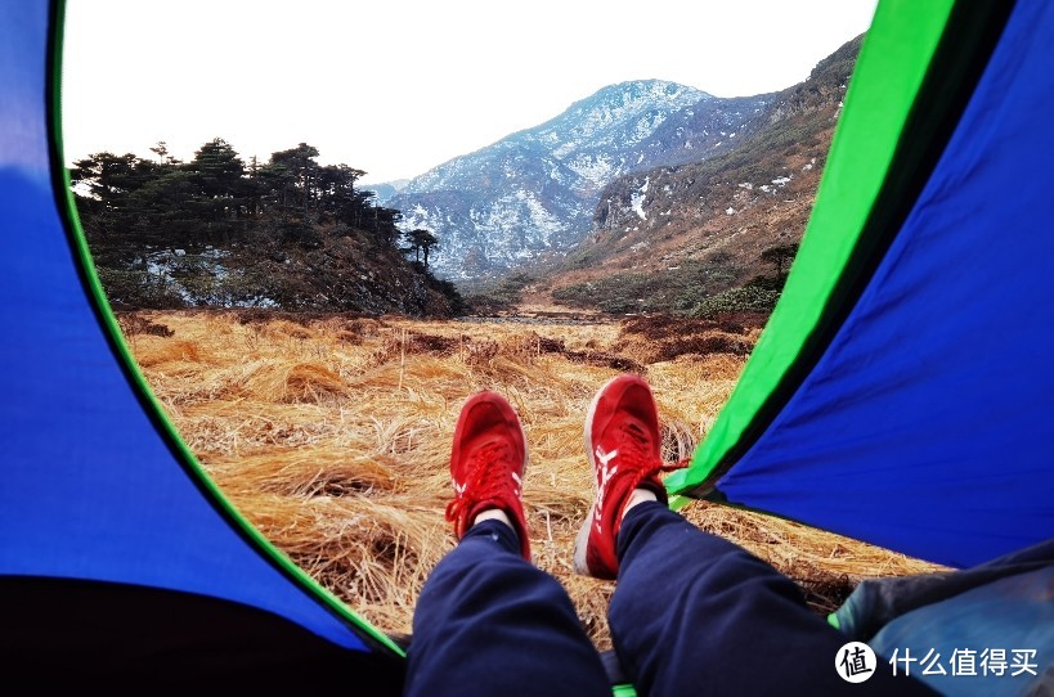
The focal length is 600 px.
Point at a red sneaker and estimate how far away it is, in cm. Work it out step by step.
Position in the image: (618, 467)
Endpoints: (597, 578), (636, 377)
Size in the image = √((636 − 597)² + (578 − 377)²) = 205 px
Physical size ≈ 25.0 cm
Depth = focal length × physical size / size in the image = 600 × 25.0 / 205 = 73.2 cm
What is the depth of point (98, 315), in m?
0.571
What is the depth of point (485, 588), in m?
0.605
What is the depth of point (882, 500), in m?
0.664
